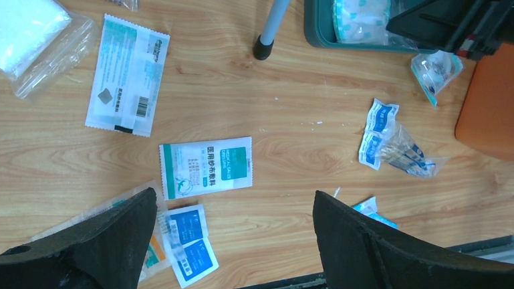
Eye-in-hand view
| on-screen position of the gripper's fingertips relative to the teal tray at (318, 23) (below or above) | below |
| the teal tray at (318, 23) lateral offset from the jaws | right 93 mm |
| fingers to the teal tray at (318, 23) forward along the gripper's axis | 244 mm |
